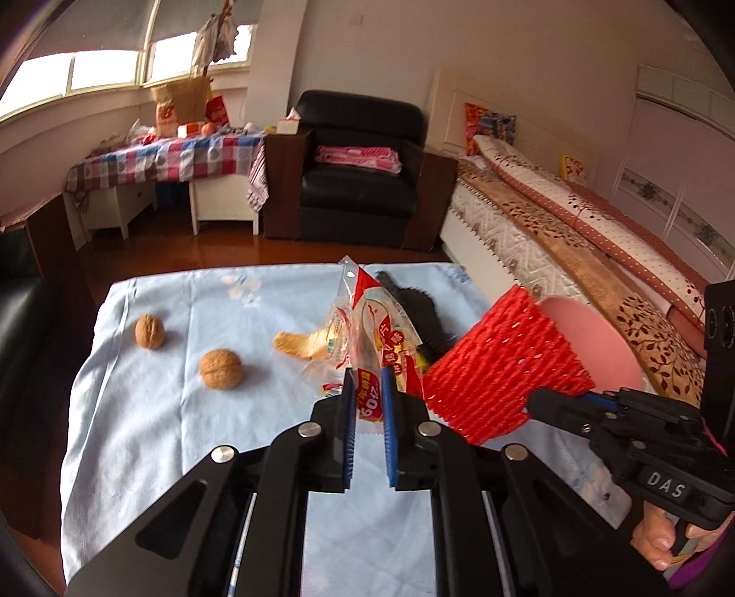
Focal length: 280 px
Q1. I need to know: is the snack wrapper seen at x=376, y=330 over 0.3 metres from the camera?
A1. Nope.

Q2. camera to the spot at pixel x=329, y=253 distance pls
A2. 1.352 metres.

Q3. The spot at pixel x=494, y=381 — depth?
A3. 0.140 metres.

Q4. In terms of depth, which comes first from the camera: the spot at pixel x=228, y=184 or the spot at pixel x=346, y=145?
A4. The spot at pixel x=228, y=184.

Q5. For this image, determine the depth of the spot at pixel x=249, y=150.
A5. 1.082 metres.

